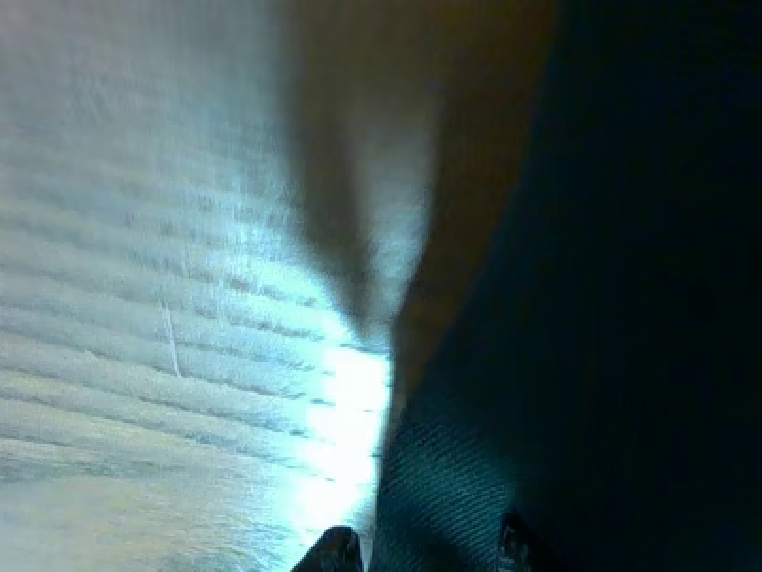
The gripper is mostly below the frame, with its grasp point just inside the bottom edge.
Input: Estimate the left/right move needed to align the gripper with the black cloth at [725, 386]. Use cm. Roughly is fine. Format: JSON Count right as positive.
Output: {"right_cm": 6}
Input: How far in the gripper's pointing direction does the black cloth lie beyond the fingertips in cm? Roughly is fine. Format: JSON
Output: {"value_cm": 3}
